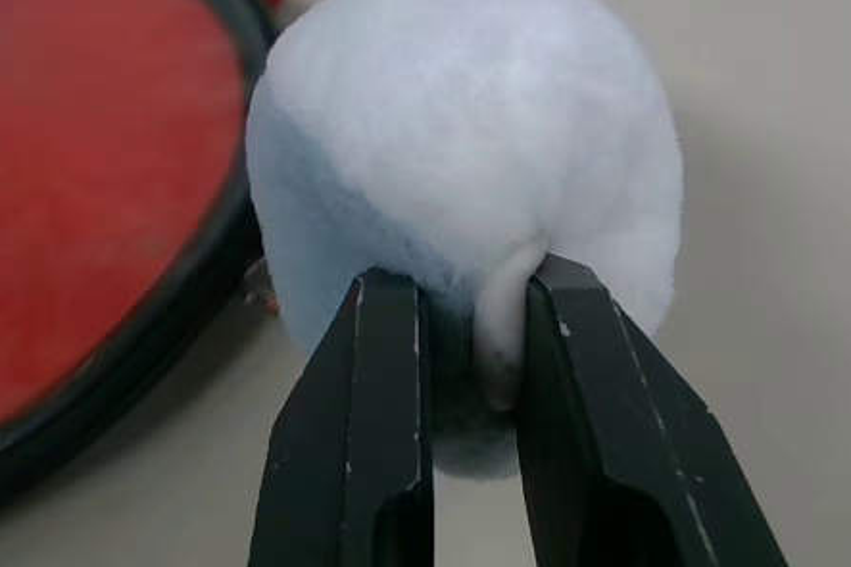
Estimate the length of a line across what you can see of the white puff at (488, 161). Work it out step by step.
Actual size ≈ 6.0 cm
Opposite edges: (258, 214), (674, 120)
Size in pixels = sqrt((674 - 258)^2 + (214 - 120)^2) = 426 px
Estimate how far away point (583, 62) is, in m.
0.095
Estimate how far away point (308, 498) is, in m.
0.060
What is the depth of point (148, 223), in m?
0.186
